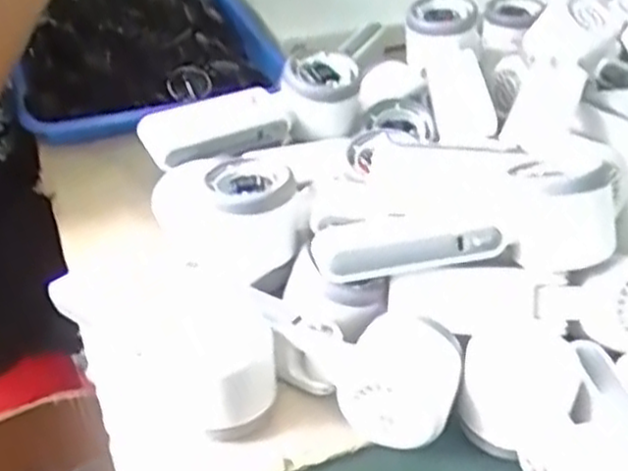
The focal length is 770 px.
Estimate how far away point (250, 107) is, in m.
0.53
